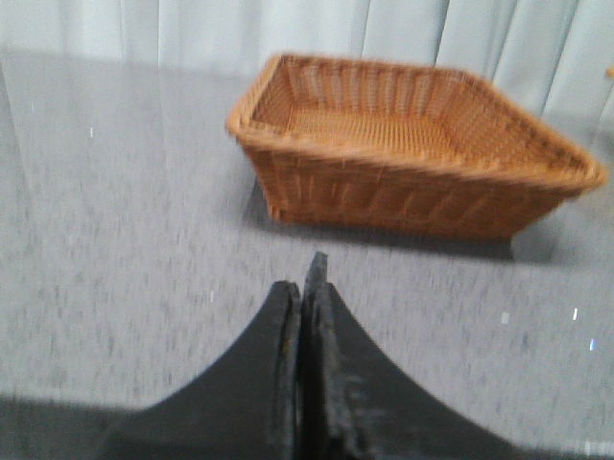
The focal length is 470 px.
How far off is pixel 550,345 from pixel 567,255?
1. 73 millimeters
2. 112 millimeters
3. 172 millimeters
2

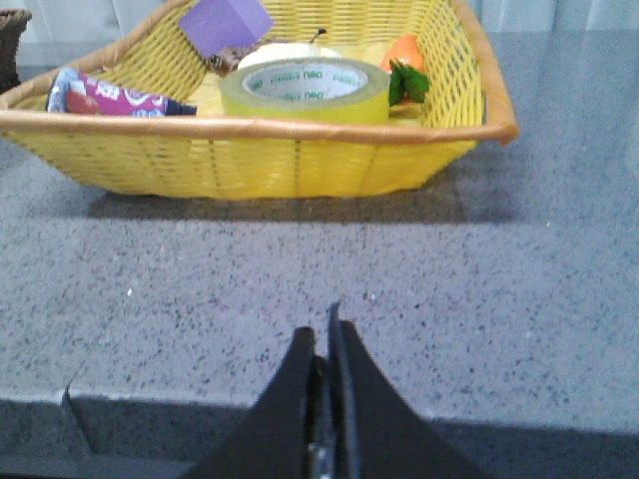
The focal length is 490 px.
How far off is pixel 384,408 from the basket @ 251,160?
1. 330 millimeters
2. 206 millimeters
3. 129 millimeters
2

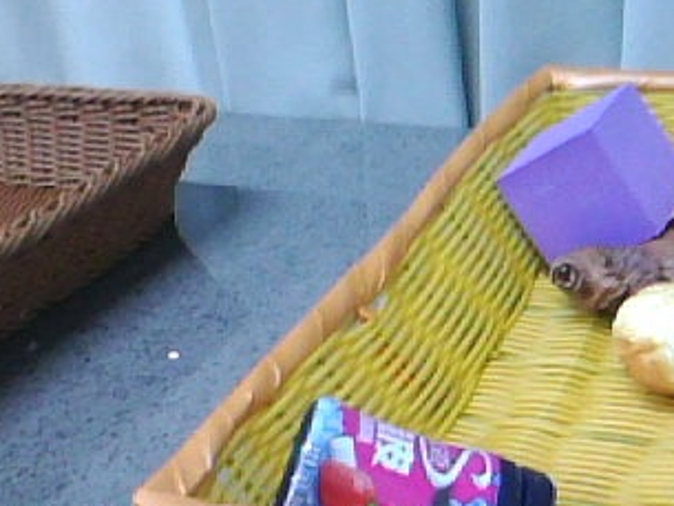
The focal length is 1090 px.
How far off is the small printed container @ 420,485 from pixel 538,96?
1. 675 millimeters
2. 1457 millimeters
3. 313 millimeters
3

